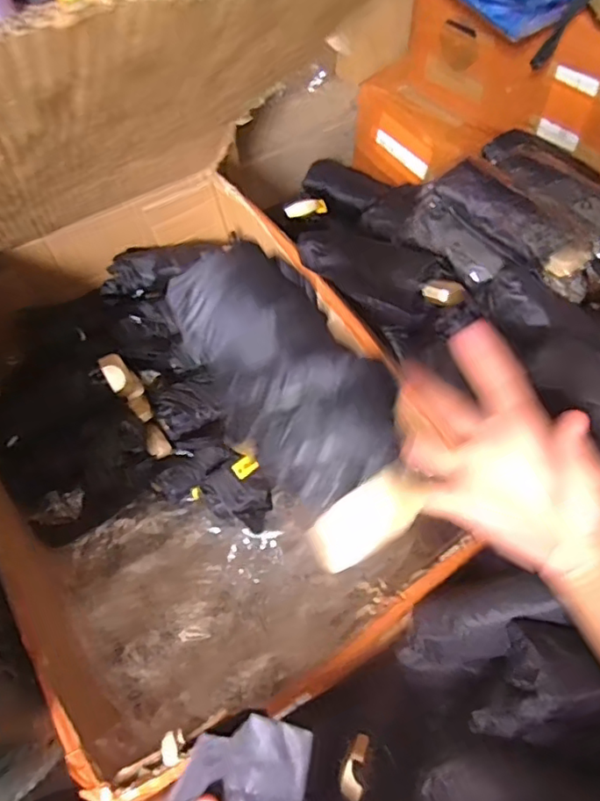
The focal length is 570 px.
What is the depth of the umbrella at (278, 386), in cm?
28.1
